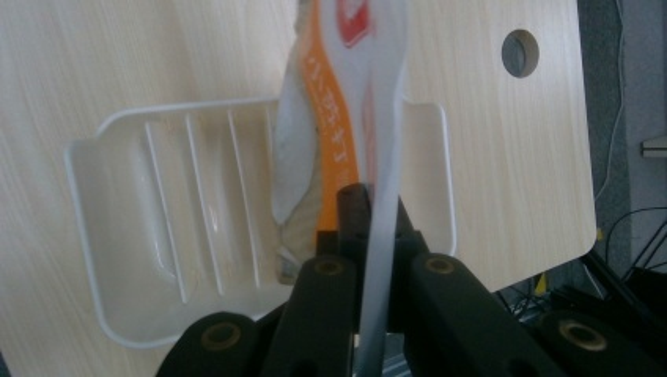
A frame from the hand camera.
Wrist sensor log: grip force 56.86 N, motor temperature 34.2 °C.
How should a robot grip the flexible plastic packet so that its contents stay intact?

Hold it gently by its edge and avoid squeezing the middle.

Tell me how far it is between pixel (x=134, y=237) and the tray @ (x=148, y=236). Use cm. Digits only.

1.1

From this vantage point, how far off is the tray @ (x=148, y=236) in cm? Digits only.

27.9

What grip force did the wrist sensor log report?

The reported grip force was 56.86 N.

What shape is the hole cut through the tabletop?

Oval

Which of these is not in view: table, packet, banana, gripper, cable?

Banana

Can you tell how far pixel (x=68, y=250) is from the camera in cm? Digits only.

26.4

